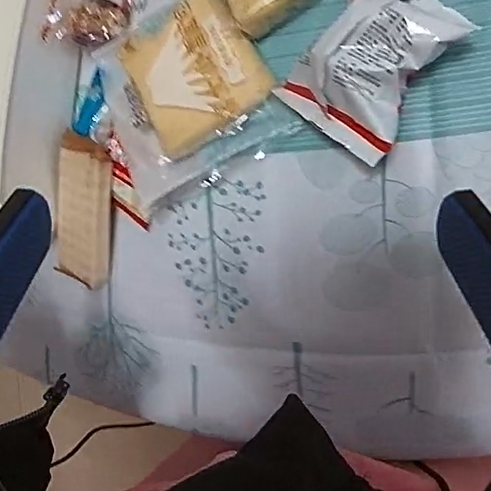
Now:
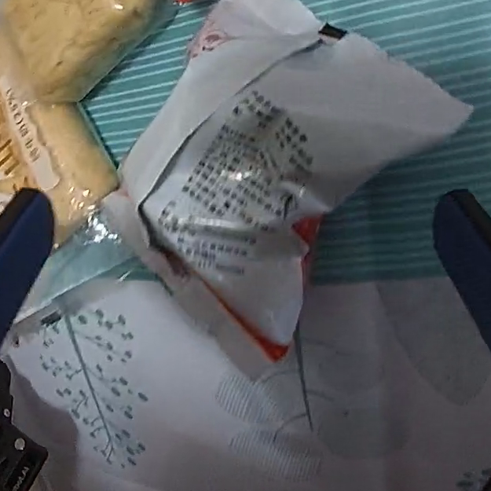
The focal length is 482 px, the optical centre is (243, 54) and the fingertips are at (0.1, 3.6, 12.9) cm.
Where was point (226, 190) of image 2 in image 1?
[369, 54]
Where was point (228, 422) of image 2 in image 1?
[324, 260]
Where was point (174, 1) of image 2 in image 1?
out of view
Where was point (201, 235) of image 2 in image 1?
[356, 75]
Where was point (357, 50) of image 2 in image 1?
[429, 2]
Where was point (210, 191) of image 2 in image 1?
[361, 54]
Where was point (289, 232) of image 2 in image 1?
[398, 77]
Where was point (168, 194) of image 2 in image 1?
[341, 54]
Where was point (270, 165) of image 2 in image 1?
[392, 41]
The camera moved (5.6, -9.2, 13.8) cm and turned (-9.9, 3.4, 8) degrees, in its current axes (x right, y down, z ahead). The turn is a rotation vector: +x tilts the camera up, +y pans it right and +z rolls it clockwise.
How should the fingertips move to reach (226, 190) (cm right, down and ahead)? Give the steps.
Match in image 1: (369, 54)
Lens distortion: small
With the camera's turn undone = (369, 54) rotated by (9.9, -3.4, -8) degrees = (334, -45)
Disparity in y = -45 − 190 = -235 px
Pixels from centre = -45 − 54 = -99 px
Depth = (focal length × move down − pixels from centre × move ahead) ÷ disparity = (482 × (-9.2) − (-99) × 13.8) ÷ (-235) = (-4434.4 − (-1366.2)) ÷ (-235) = -3068.2 ÷ (-235) = 13.1 cm
Right of the camera = (x − centre x) × depth ÷ focal length = (226 − 243) × 13.1 ÷ 482 = -0.5 cm
Down from the camera = (y − centre y) × depth ÷ focal length = (190 − 54) × 13.1 ÷ 482 = 3.7 cm
From the fingertips = (right, down, depth) − fingertips = (-0.5, 3.7, 13.1) − (0.1, 3.6, 12.9) = (-0.6, 0.1, 0.2) cm
Between the fingers? yes
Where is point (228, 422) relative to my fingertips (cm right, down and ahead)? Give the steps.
Match in image 1: (324, 260)
Lens distortion: too large to triangulate
Depth by eye ≈ 17.0 cm
Right of the camera ≈ -0.7 cm
Down from the camera ≈ 16.5 cm
From the fingertips = (right, down, depth) − fingertips = (-0.7, 16.5, 17.0) − (0.1, 3.6, 12.9) = (-0.8, 12.9, 4.1) cm
Between the fingers? no
